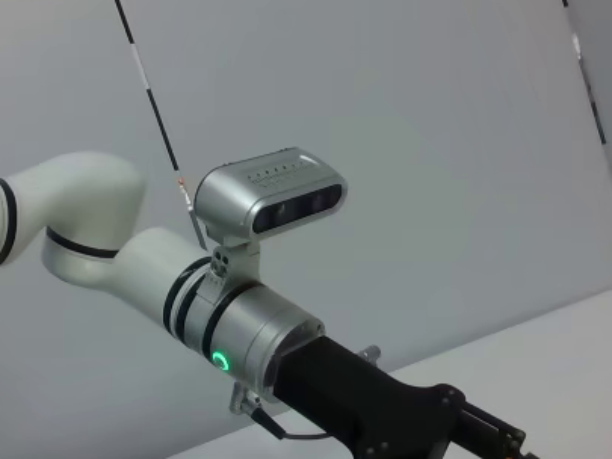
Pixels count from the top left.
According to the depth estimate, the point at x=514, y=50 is 896 mm from the camera.
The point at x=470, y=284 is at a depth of 918 mm.
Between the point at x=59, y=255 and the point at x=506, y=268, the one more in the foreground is the point at x=59, y=255.
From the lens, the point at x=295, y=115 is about 866 mm away.
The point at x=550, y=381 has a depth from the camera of 758 mm.
